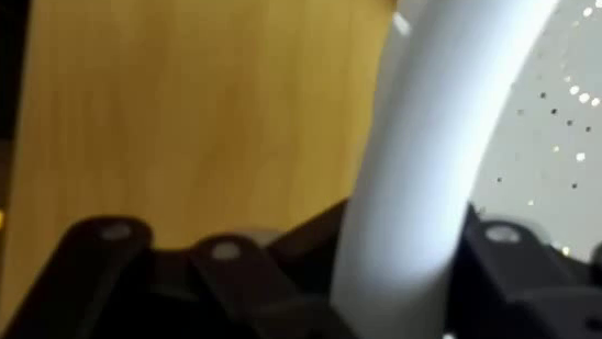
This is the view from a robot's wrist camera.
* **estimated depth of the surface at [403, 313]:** 120 mm.
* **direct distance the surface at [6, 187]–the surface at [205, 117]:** 963 mm.
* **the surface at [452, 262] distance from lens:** 121 mm.
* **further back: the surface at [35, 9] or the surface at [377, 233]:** The surface at [35, 9].
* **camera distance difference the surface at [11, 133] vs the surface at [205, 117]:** 674 mm.
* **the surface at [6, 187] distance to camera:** 1220 mm.
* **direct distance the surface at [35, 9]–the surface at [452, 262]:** 265 mm.
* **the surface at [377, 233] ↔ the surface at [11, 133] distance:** 990 mm.
